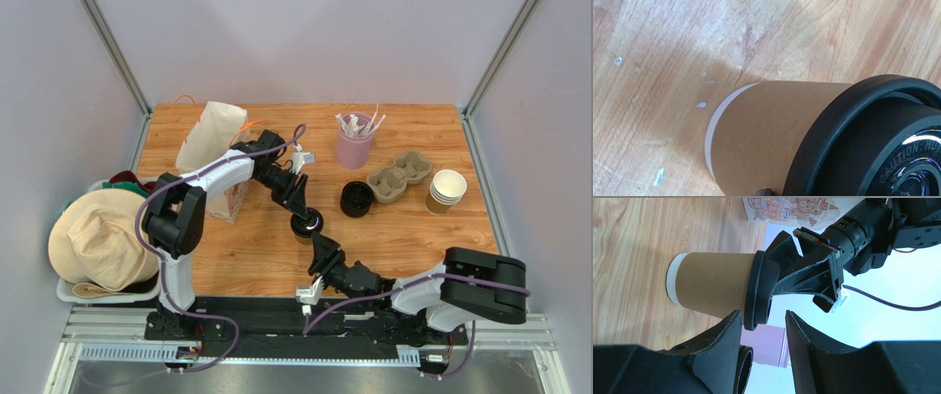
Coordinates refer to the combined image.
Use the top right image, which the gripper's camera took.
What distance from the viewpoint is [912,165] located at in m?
0.135

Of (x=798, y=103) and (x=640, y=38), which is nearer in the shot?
(x=798, y=103)

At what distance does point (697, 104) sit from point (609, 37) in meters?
0.046

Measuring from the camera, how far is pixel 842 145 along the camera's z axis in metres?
0.130

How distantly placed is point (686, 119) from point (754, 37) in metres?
0.051

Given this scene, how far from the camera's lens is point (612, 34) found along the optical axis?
0.184 meters

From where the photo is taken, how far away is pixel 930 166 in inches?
5.49

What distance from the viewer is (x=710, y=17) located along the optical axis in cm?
20.4

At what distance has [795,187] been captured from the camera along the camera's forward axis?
0.128 meters

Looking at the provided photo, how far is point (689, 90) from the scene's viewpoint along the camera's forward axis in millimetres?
205

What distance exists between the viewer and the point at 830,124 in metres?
0.130

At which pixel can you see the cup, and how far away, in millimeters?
(771,131), 158 millimeters

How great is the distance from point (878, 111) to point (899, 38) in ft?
0.501

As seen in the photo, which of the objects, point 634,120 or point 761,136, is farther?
point 634,120

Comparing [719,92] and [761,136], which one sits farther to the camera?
[719,92]

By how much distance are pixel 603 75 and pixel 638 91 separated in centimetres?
1.5

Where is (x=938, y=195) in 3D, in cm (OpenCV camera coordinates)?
(6.0, 3.4, 14.4)

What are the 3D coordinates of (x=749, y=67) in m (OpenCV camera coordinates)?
(-0.007, -0.014, 0.220)
